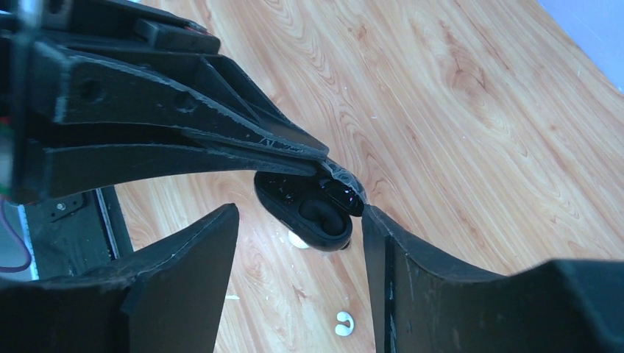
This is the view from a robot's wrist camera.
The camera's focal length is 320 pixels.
Query: The point at [303, 272] closer than 20 centimeters to the lens? (Y/N)
Result: N
Query: By how much does the camera's distance to the point at [598, 142] exceed its distance to the point at [81, 41] (cm)? Round it. Number only.
Result: 30
Query: Is distance camera to the point at [472, 100] smaller than 80 centimeters? (Y/N)
Result: Y
Query: Estimate the camera's range to the point at [422, 172]. Answer in cm. Round it. Number only.
Result: 43
Query: Give me the direct distance from the point at [303, 272] to the point at [422, 172]. Answer in cm. Round it. Number only.
Result: 21
Query: What's the distance from my viewpoint to the point at [329, 334] (cm)? Round it. Number only.
Result: 40
Query: How far apart, point to point, are the point at [598, 142] and the point at [329, 334] (cm)? Round it. Number only.
Result: 43
